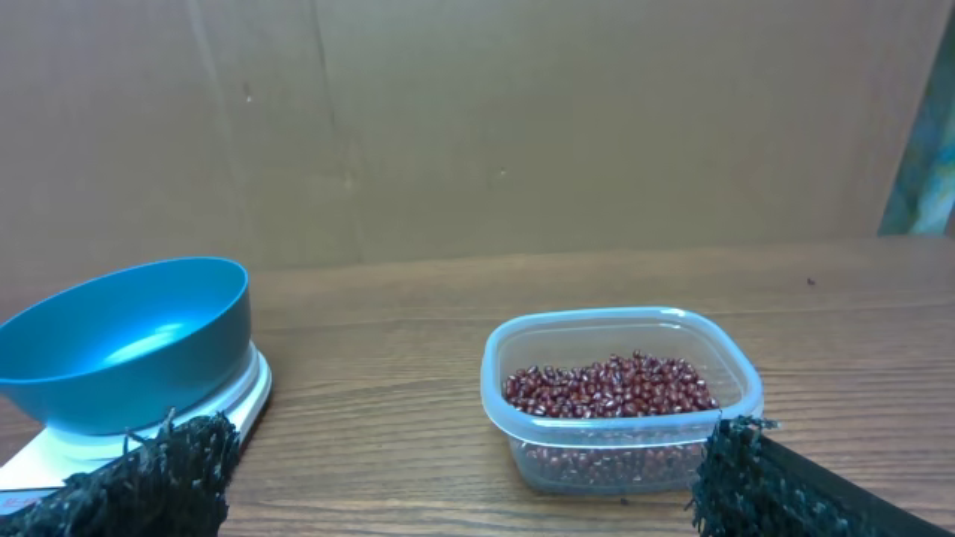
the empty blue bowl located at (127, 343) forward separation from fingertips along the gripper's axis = 269 millimetres
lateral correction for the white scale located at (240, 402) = left
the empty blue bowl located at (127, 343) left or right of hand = left
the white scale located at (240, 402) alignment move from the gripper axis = left by 178 millimetres / down by 175 millimetres
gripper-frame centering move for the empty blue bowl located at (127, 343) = left by 295 millimetres / down by 158 millimetres
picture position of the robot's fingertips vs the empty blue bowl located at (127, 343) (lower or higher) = lower
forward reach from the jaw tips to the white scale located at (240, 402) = 218 millimetres
